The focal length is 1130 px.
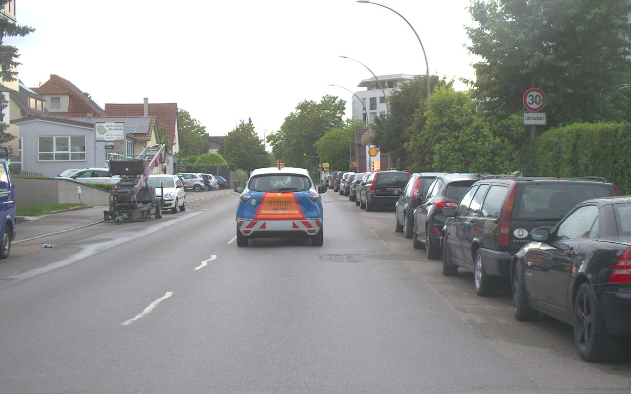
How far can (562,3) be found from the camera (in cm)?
2743

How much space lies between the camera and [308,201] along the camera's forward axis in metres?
21.3

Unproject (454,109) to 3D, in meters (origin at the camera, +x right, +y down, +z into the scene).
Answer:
(5.74, -3.40, 45.90)

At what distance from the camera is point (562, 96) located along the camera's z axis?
27961mm

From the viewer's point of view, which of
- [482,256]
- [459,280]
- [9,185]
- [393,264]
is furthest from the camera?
[9,185]

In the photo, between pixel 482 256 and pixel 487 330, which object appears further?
pixel 482 256

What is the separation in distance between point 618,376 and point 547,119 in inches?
823

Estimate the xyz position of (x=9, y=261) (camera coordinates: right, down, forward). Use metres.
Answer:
(-5.24, 1.17, 19.41)

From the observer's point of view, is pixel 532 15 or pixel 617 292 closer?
pixel 617 292

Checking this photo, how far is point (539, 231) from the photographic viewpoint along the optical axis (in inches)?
398

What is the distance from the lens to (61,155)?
253 feet

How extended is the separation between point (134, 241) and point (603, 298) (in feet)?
52.9

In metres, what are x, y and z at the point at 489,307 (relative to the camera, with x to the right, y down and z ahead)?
(1.87, 1.21, 11.94)

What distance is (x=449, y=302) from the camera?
40.2 ft

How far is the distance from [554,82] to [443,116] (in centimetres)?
1746

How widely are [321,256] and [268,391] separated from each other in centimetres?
1122

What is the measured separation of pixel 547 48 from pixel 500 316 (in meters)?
17.4

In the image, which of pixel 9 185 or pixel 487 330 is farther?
pixel 9 185

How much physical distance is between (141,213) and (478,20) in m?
12.9

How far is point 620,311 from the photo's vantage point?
27.4 feet

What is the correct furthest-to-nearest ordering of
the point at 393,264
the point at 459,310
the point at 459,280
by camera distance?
1. the point at 393,264
2. the point at 459,280
3. the point at 459,310

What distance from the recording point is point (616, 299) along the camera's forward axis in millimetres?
8351

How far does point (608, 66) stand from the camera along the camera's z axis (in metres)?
29.0
